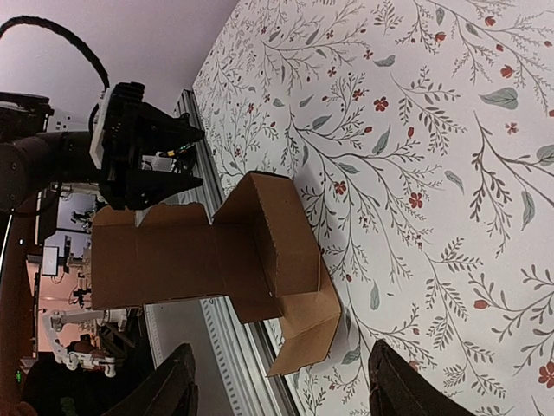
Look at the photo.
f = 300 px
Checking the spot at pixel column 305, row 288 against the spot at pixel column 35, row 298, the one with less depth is the spot at pixel column 305, row 288.
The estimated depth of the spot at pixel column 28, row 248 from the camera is 115 inches.
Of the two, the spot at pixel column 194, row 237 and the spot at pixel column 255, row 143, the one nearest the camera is the spot at pixel column 194, row 237.
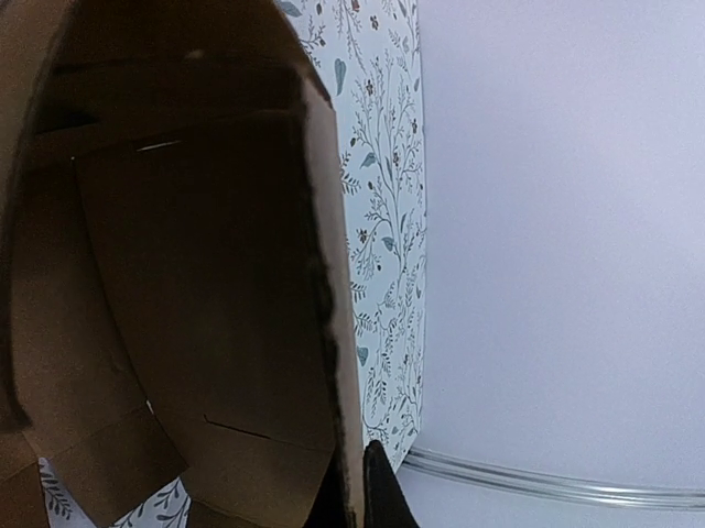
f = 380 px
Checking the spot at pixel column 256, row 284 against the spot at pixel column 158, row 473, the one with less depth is the spot at pixel column 256, row 284.
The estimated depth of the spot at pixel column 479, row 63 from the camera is 16 inches.
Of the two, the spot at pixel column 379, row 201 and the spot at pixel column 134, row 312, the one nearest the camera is the spot at pixel column 134, row 312.
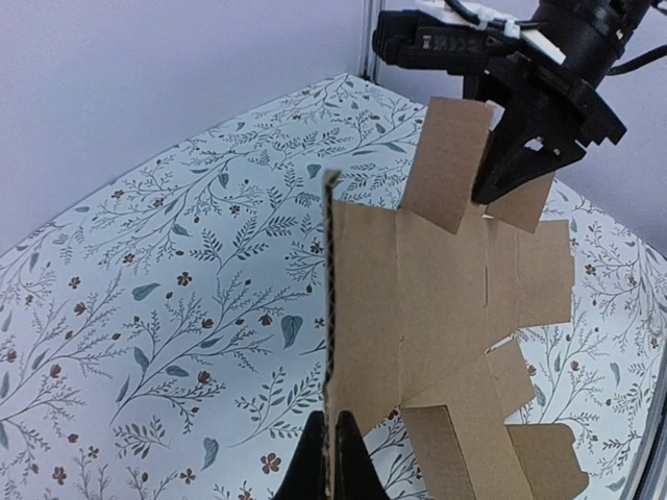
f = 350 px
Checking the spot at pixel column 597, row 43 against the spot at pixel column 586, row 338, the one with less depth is the spot at pixel column 597, row 43.
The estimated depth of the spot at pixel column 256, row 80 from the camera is 21 inches.
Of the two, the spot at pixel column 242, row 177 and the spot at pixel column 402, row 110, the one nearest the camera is the spot at pixel column 242, row 177.
